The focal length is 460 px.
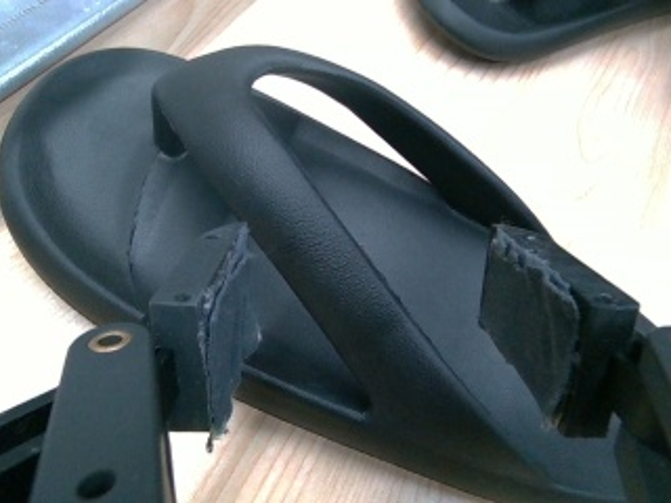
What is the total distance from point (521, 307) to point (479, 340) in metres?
0.08

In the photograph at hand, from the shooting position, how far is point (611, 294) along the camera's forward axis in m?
0.07

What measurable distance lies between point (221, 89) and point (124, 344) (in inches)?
3.81

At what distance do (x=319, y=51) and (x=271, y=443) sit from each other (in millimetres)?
193

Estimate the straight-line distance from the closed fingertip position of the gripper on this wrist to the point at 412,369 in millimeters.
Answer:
41

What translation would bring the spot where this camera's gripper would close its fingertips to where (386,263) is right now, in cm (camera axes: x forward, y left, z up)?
(6.0, -1.2, -0.2)

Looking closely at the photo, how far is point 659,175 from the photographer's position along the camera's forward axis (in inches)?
10.35

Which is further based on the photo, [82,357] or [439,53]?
[439,53]

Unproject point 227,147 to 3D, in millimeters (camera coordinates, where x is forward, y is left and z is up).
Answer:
(132, 31, 30)

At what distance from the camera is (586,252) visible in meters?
0.23

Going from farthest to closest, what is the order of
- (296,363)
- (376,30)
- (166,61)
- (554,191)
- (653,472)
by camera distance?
(376,30) → (554,191) → (166,61) → (296,363) → (653,472)

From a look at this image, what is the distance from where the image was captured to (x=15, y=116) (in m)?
0.17

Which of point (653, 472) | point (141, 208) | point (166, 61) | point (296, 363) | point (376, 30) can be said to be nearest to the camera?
point (653, 472)

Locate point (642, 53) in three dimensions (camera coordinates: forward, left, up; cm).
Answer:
(31.2, -20.8, 13.5)

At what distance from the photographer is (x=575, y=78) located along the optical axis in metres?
0.28

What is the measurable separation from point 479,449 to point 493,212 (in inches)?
3.40

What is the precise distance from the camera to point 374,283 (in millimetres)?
131

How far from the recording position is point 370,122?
0.17 metres

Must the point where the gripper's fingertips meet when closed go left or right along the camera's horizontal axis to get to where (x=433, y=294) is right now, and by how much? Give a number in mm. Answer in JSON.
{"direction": "right", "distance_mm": 29}

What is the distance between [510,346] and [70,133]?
0.17 metres

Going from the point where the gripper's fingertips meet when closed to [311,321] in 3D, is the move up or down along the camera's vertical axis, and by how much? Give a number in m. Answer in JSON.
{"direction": "down", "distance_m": 0.021}

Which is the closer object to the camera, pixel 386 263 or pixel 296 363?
pixel 296 363

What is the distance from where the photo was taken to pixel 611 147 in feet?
0.86

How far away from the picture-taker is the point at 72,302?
15.0 centimetres

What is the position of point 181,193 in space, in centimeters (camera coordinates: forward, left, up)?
(16.9, 5.8, 2.2)

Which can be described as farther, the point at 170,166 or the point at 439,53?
the point at 439,53

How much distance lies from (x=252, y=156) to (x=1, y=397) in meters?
0.11
